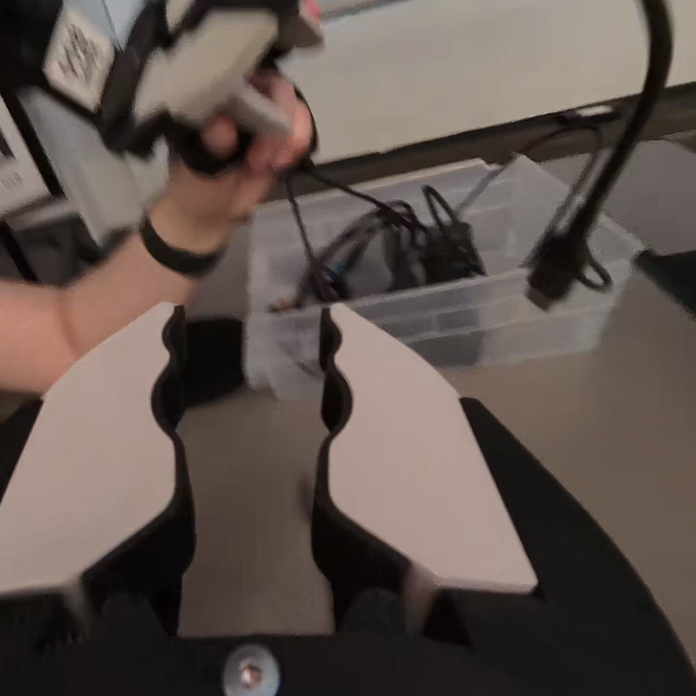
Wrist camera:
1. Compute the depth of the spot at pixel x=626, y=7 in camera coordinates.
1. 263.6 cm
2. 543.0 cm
1
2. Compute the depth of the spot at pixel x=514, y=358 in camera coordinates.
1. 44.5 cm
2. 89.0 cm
1
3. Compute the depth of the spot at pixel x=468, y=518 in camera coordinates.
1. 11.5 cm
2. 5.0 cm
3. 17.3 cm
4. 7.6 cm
4
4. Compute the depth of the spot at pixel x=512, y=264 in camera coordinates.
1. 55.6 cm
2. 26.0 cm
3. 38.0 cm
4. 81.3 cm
1
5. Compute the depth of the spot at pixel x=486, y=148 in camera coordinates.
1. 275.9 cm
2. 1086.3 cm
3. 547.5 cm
1
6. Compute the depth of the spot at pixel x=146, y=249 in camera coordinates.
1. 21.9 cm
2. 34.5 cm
2
